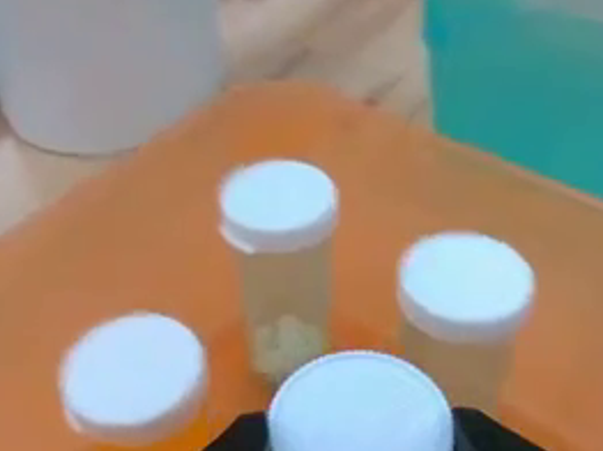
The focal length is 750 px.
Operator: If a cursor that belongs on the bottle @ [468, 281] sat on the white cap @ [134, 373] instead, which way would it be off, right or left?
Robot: Left.
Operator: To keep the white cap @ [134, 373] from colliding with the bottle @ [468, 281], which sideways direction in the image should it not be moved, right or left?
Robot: Right.
